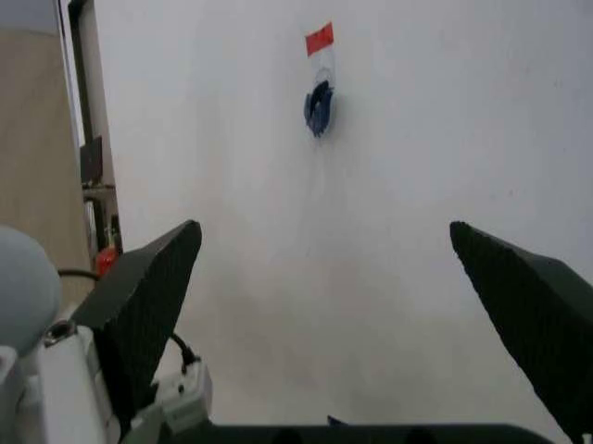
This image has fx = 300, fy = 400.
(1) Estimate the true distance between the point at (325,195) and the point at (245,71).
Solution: 10.1 in
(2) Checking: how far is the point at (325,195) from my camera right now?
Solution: 20.3 in
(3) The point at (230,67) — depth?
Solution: 24.4 in
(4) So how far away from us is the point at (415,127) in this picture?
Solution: 16.5 in
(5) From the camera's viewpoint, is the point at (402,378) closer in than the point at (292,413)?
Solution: yes
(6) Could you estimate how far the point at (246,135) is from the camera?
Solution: 24.1 in
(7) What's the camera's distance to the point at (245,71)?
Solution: 23.5 in
